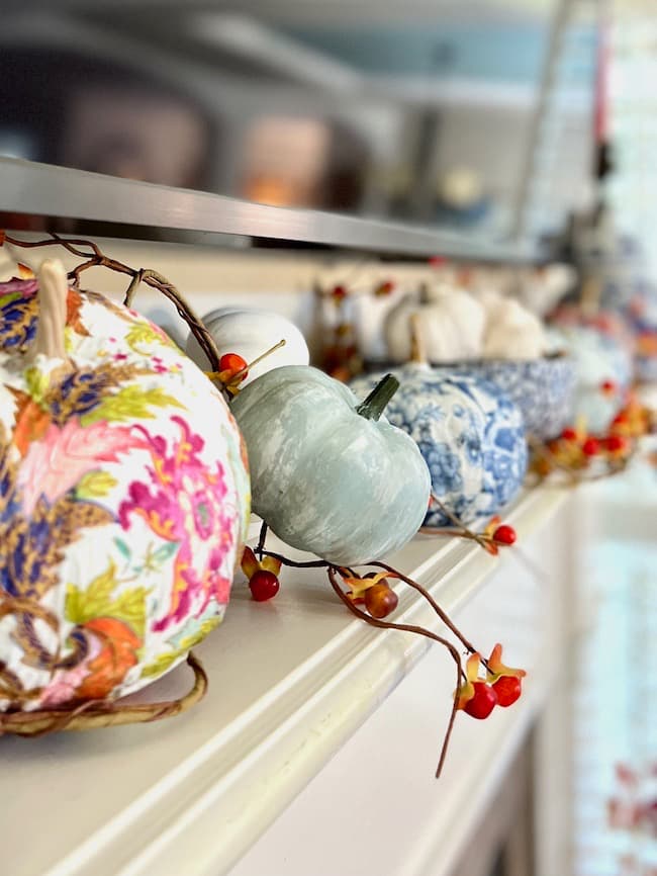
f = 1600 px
**Question:** Does the sage green pumpkin near 331,466 measure less than 3.9 cm from side to side? Return a boolean.
**Answer:** false

**Question:** Based on this photo, what's the distance between the pumpkin stem near 51,311 and the sage green pumpkin near 331,466? Reply in plain English.
**Answer:** Close to 16.7 cm.

**Question:** I need the actual distance from the white pumpkin near 252,339 to the blue and white porcelain pumpkin near 460,439, not the on-screen one. Reply in plain English.
**Answer:** I get 14.8 cm.

**Question:** Compute the depth of the sage green pumpkin near 331,466 in camera coordinates. Reply in plain English.
**Answer:** It's roughly 69.7 cm from the lens.

**Question:** which of the pumpkin stem near 51,311 and the thin brown twig near 418,632 does the camera see from farther away
Reply in plain English.
**Answer:** The farther one is the thin brown twig.

